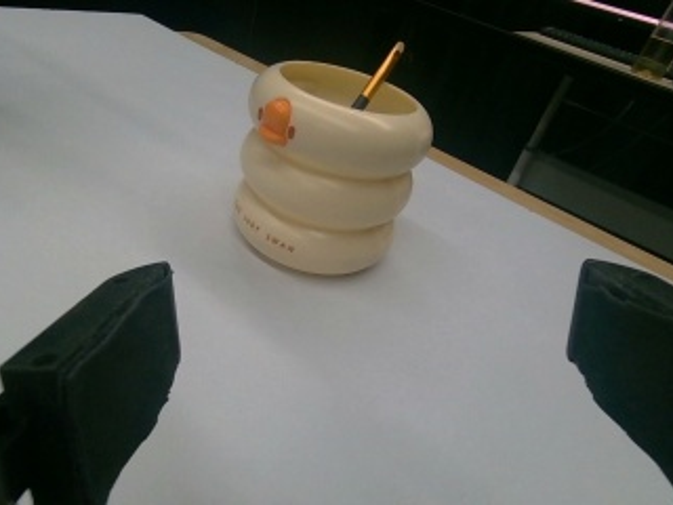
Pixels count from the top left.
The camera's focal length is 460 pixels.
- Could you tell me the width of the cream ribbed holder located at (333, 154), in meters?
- Best guess: 0.094 meters.
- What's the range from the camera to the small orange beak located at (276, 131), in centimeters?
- 22.0 centimeters, roughly.
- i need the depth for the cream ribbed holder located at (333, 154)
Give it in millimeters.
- 221 millimeters, roughly.
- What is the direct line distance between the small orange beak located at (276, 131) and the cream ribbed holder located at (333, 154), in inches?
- Around 1.2 inches.
